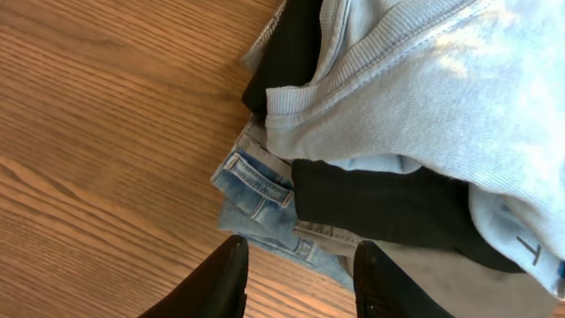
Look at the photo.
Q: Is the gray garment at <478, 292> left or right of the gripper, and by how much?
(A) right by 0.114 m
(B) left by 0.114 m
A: (A) right by 0.114 m
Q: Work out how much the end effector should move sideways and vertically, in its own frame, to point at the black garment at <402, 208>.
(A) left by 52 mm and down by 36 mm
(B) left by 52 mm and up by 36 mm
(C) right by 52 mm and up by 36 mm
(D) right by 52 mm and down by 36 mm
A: (D) right by 52 mm and down by 36 mm
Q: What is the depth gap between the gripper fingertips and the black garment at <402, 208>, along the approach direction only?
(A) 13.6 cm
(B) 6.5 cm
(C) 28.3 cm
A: (B) 6.5 cm
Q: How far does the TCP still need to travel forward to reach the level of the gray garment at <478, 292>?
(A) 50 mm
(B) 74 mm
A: (B) 74 mm
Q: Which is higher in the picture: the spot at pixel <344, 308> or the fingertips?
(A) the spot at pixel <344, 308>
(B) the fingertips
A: (B) the fingertips
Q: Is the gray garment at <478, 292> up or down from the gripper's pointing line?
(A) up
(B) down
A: (B) down
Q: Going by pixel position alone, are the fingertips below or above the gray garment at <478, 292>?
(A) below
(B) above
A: (B) above
